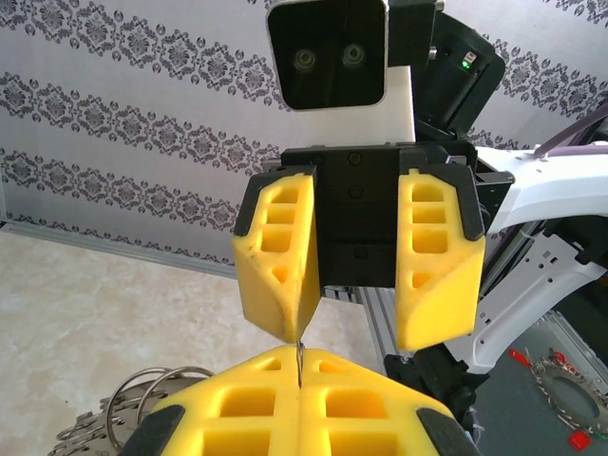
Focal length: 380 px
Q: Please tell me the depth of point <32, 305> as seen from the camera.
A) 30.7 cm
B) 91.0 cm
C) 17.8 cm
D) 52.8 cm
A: D
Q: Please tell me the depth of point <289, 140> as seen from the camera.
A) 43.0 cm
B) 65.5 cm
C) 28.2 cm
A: B
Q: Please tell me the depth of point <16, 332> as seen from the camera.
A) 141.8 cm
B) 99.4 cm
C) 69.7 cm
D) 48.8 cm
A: D
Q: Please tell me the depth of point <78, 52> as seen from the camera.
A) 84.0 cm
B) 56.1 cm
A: B
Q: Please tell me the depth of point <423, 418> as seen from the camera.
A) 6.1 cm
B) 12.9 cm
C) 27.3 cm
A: A
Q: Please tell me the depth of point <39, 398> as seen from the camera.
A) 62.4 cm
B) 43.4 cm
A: B
